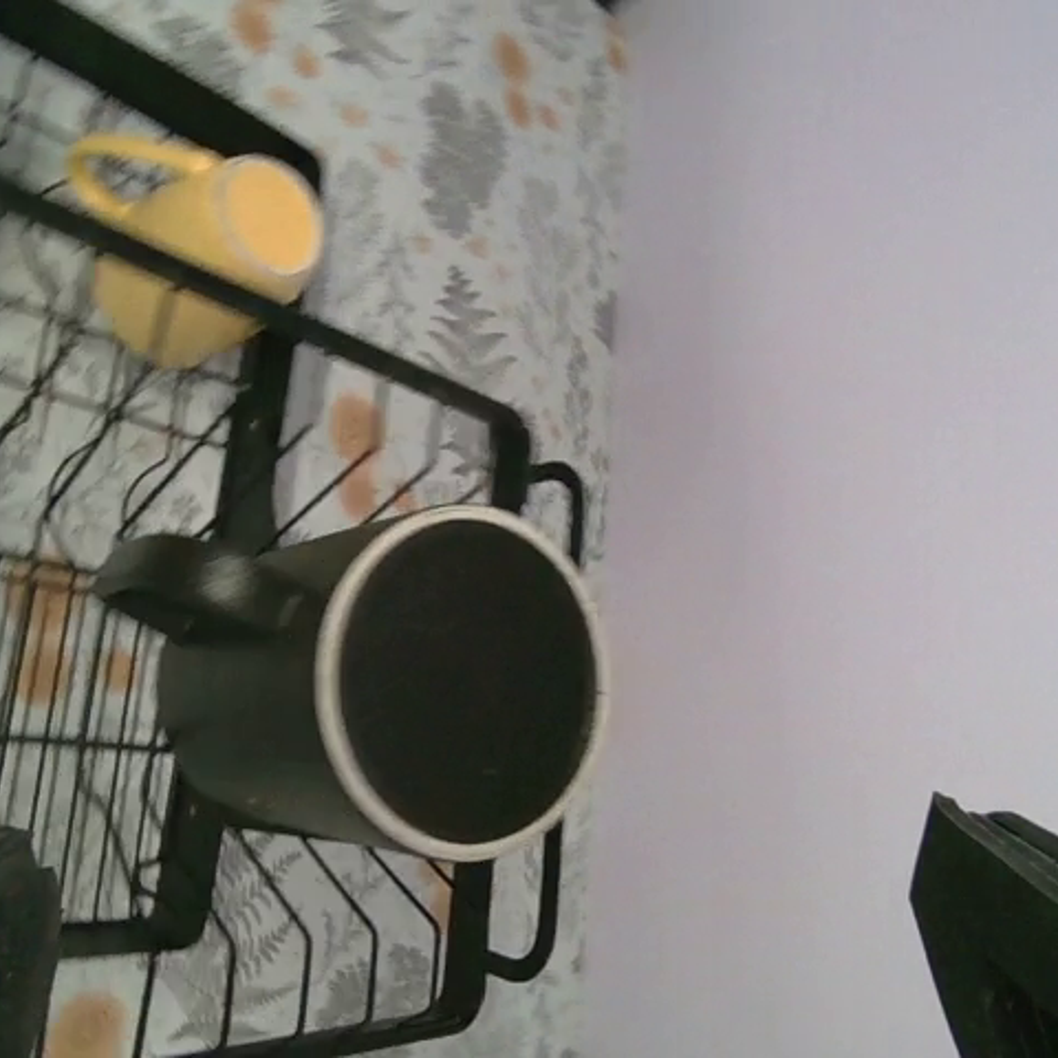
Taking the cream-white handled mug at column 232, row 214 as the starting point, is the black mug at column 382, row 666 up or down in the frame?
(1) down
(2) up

1

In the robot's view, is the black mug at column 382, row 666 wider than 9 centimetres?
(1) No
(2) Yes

1

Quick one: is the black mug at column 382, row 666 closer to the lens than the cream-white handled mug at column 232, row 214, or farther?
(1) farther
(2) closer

2

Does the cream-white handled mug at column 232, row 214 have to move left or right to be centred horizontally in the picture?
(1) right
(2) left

1

